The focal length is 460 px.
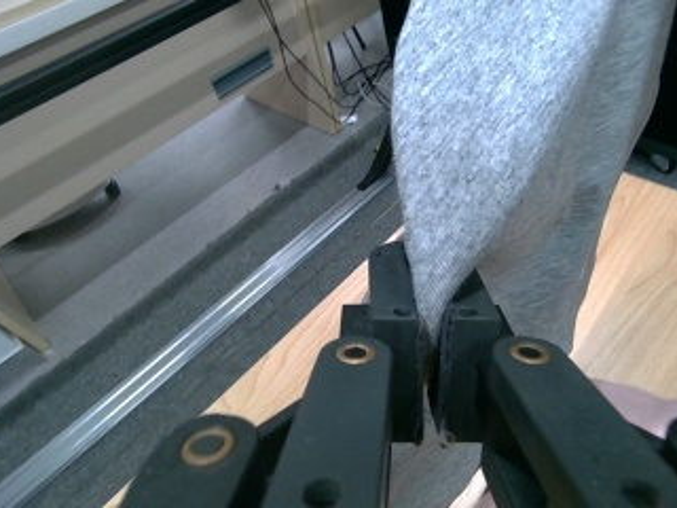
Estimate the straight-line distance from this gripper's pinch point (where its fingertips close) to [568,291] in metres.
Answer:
0.09

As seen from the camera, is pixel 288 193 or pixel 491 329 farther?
pixel 288 193

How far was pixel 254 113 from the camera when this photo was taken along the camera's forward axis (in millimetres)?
1896

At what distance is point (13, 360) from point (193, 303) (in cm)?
46.2

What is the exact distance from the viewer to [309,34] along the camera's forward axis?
4.841 ft

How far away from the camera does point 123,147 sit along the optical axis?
1.22 meters

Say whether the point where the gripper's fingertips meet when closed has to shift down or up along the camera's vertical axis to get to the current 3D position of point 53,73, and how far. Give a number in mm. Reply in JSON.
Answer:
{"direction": "up", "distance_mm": 291}

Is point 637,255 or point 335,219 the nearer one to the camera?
point 637,255

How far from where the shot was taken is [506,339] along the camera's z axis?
2.93 inches

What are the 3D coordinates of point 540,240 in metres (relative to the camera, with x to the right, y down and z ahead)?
(0.066, -0.005, 0.146)

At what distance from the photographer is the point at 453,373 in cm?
8.3

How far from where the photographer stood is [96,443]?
1.09 metres

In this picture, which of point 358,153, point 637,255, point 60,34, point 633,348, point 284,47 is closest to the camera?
point 633,348

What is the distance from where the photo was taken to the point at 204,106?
1.33 m

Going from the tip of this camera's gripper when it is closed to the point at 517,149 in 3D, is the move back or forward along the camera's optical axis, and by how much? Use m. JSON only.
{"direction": "back", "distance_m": 0.028}

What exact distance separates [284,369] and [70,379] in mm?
1018

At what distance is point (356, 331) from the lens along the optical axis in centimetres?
9.1

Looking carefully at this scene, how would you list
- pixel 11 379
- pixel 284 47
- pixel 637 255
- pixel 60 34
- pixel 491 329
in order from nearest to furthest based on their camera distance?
1. pixel 491 329
2. pixel 637 255
3. pixel 60 34
4. pixel 11 379
5. pixel 284 47

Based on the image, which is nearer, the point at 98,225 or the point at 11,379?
the point at 11,379

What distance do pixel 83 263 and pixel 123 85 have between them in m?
0.63

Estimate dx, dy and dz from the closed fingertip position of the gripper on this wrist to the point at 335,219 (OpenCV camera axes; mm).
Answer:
(-25, -113, 1287)

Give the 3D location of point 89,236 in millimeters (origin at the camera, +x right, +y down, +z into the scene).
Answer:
(-825, -60, 1581)

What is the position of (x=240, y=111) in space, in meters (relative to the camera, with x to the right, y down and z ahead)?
(-0.405, -0.592, 1.931)

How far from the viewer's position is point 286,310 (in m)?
1.24

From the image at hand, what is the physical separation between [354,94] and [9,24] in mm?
1181

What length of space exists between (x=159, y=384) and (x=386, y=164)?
904 mm

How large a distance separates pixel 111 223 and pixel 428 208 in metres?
1.71
